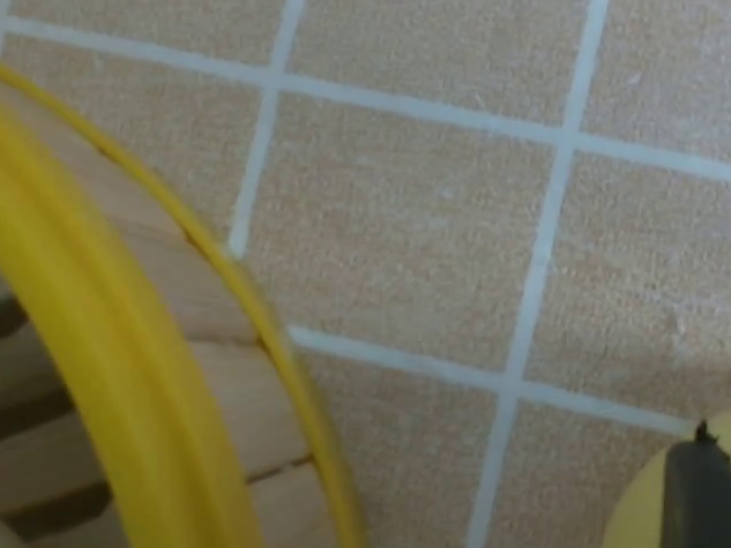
Checking: how far is the point at (592, 277) from my camera right now?
A) 163mm
B) 95mm
Answer:
A) 163mm
closer to camera: the point at (94, 267) or the point at (250, 6)?
A) the point at (250, 6)
B) the point at (94, 267)
Answer:
B) the point at (94, 267)
closer to camera: the point at (638, 343) or the point at (12, 178)?
A) the point at (638, 343)
B) the point at (12, 178)
Answer:
B) the point at (12, 178)
Determine whether the point at (476, 120) is located at a distance greater than 400mm from the camera.
A) Yes
B) No
Answer:
B) No
Give the depth of the point at (448, 25) relative to the camera.
A) 366mm
B) 171mm
C) 80mm
Answer:
B) 171mm
